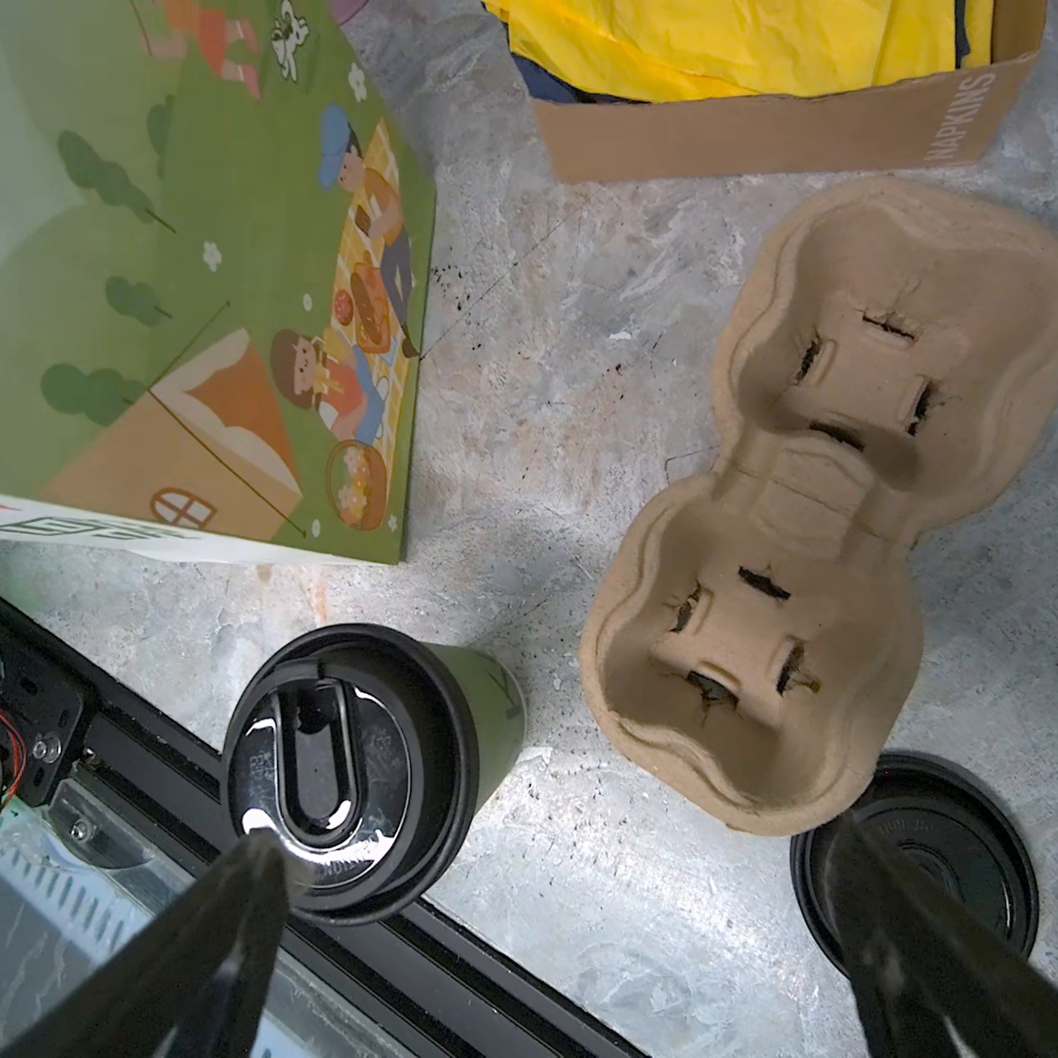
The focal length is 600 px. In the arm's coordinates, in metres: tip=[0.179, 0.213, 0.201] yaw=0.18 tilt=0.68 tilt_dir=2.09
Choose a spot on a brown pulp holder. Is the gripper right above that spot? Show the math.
Brown pulp holder: pixel (899, 350)
Where the gripper would land: (641, 731)
Gap right in the image ~ 0.103 m
Gap up in the image ~ 0.136 m
Image right, in the arm's axes = (cos(yaw), sin(yaw)) = (cos(0.18), sin(0.18)) = (0.984, 0.179)
Image up, in the arm's axes = (-sin(yaw), cos(yaw)) = (-0.179, 0.984)
Move = gap right * image right + gap up * image up = 0.103 * (0.984, 0.179) + 0.136 * (-0.179, 0.984) = (0.077, 0.152) m
Goal = tip + move = (0.179, 0.213) + (0.077, 0.152) = (0.256, 0.365) m
Length of the move = sqrt(0.077**2 + 0.152**2) = 0.170 m
Lined up (within 0.02 m)? 0.170 >= 0.02, so no
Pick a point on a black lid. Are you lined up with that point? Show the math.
Black lid: pixel (917, 806)
Where the gripper would land: (641, 731)
Gap right in the image ~ 0.102 m
Gap up in the image ~ -0.031 m
Image right, in the arm's axes = (cos(yaw), sin(yaw)) = (cos(0.18), sin(0.18)) = (0.984, 0.179)
Image up, in the arm's axes = (-sin(yaw), cos(yaw)) = (-0.179, 0.984)
Move = gap right * image right + gap up * image up = 0.102 * (0.984, 0.179) + (-0.031) * (-0.179, 0.984) = (0.106, -0.012) m
Goal = tip + move = (0.179, 0.213) + (0.106, -0.012) = (0.285, 0.201) m
Length of the move = sqrt(0.106**2 + (-0.012)**2) = 0.107 m
Lined up (within 0.02 m)? 0.107 >= 0.02, so no
